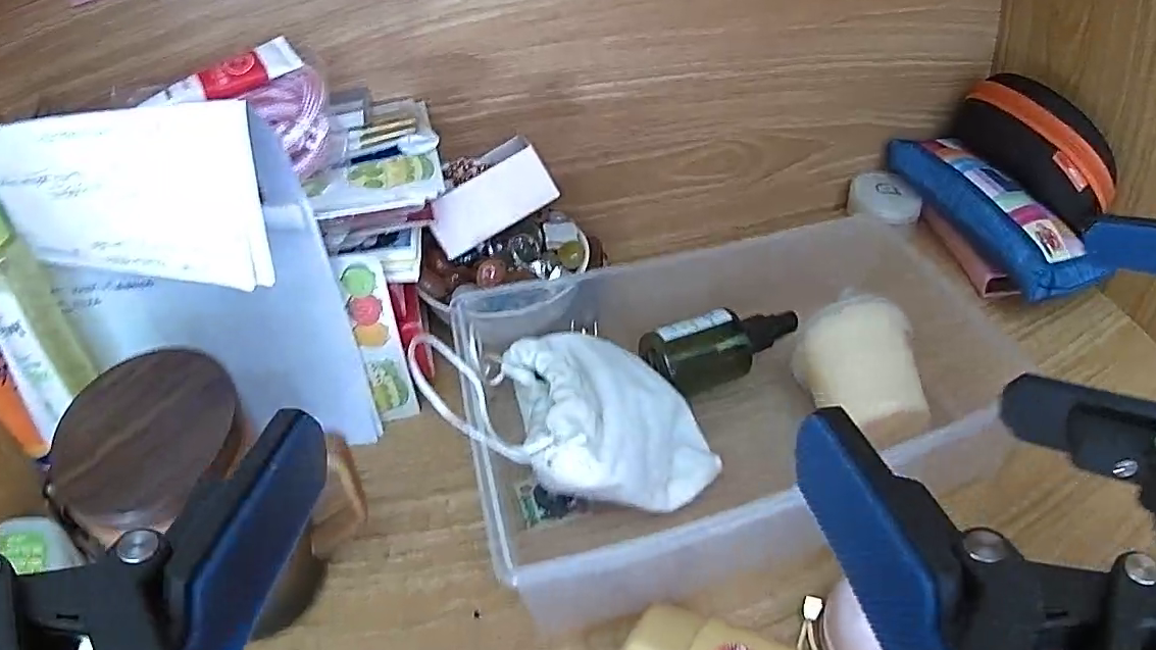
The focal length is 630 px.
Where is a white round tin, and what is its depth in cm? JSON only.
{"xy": [885, 199], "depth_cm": 46.1}
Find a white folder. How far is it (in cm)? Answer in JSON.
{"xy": [176, 248], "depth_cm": 20.7}
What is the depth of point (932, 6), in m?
0.422
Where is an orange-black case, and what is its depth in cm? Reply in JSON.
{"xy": [1038, 136], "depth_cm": 36.7}
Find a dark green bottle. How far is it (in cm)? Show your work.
Location: (706, 345)
Edge pixels: (709, 312), (734, 380)
Size in the image = sqrt((734 - 709)^2 + (380 - 312)^2) = 72 px
Actual size ≈ 4.0 cm
Distance from the camera = focal length * actual size / size in the image = 630 * 4.0 / 72 = 35.0 cm
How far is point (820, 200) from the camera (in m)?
0.496
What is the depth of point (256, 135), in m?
0.210
